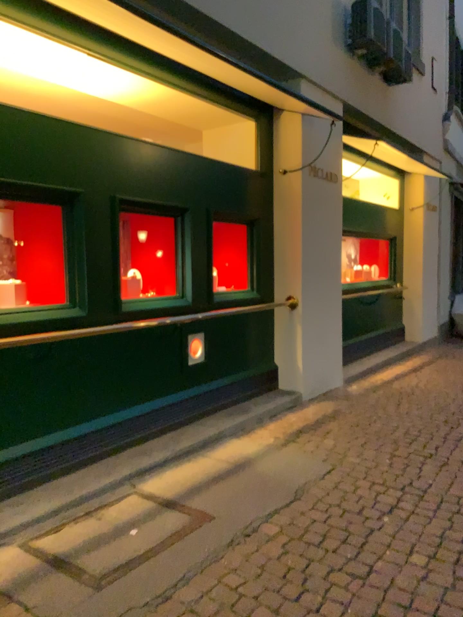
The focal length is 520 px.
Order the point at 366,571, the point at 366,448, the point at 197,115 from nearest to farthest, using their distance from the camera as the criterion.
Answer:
the point at 366,571, the point at 366,448, the point at 197,115

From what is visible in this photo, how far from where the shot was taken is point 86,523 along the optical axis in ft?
8.56

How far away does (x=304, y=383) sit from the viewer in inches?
193

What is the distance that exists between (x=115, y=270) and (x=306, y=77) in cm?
275

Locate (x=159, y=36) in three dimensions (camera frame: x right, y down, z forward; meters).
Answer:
(-0.41, -1.54, 2.98)

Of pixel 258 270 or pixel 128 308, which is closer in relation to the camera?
pixel 128 308

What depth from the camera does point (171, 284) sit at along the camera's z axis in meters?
4.11

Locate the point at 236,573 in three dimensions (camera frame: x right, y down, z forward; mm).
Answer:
(25, 1172, 2225)

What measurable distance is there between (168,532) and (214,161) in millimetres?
2988

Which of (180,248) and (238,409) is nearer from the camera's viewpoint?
(180,248)

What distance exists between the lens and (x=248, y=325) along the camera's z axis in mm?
4852

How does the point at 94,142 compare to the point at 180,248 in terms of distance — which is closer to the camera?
the point at 94,142

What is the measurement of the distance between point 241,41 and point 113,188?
1671mm

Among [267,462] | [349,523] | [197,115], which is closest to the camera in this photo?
[349,523]

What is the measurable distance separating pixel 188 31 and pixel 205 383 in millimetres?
2647

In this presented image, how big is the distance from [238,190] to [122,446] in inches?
96.7

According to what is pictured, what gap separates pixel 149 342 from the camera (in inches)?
149

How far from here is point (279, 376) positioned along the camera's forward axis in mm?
4973

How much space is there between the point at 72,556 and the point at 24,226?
82.8 inches

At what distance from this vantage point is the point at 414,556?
242 cm

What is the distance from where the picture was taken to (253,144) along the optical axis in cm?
482

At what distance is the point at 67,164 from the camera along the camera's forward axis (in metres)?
3.12

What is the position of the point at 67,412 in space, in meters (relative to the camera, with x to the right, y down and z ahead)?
(-1.01, 0.68, 3.19)
